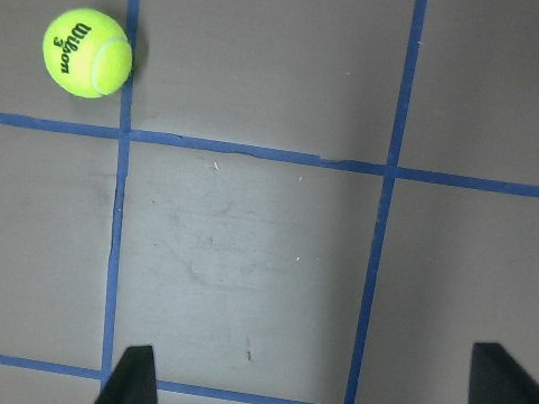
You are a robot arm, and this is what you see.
1. How far must the end effector move forward until its tips are level with the tennis ball at (87, 49)? Report lengths in centimeters.
25.8
2. Does the tennis ball at (87, 49) lie on the left-hand or right-hand side of the gripper?
left
